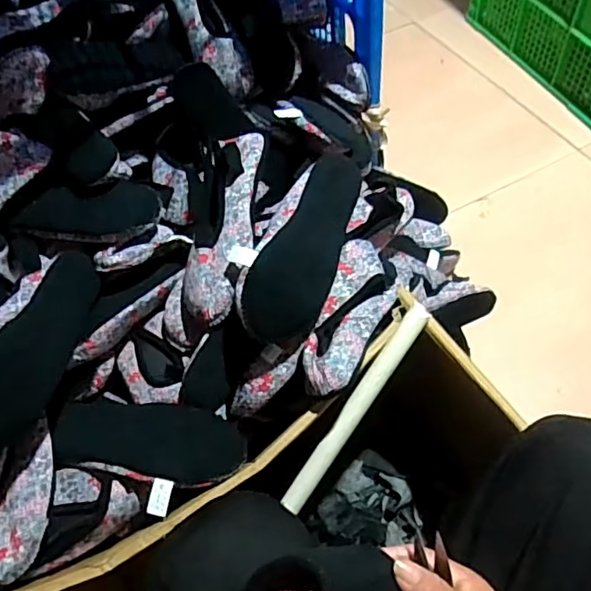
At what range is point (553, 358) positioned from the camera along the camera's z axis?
963 millimetres

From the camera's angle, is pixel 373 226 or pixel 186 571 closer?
pixel 186 571

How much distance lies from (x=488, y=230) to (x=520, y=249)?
7.4cm

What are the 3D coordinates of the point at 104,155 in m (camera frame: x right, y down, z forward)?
(-0.236, -0.173, 0.701)

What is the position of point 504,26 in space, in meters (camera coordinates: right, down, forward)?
(0.557, -0.717, 1.513)

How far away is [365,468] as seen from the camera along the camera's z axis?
0.799 m

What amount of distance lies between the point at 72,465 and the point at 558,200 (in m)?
1.050

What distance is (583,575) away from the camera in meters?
0.411

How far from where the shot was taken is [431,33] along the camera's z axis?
5.167ft

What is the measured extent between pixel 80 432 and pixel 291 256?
0.314 meters

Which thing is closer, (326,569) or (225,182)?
(326,569)

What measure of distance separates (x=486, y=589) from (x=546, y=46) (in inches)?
53.92

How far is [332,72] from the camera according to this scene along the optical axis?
0.894 meters

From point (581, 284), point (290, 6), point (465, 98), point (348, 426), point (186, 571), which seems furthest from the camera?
point (465, 98)

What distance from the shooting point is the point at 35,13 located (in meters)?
0.798

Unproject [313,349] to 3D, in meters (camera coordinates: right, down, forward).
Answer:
(0.020, 0.059, 0.623)

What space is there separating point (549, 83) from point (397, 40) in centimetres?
45.0

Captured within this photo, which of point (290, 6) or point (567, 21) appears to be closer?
point (290, 6)

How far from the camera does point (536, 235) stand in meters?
1.107

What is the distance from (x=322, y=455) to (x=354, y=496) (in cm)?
15.8

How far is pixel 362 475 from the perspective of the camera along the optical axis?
0.788 m

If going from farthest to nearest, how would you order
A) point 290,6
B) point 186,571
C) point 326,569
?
point 290,6 → point 186,571 → point 326,569

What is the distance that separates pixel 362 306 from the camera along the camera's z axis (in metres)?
0.667
